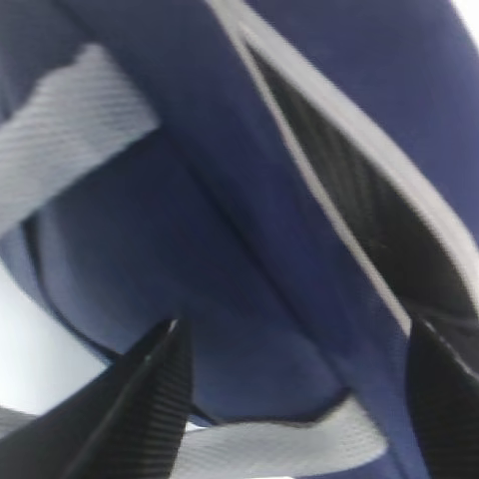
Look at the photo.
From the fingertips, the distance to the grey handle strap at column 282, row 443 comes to 3.4cm.
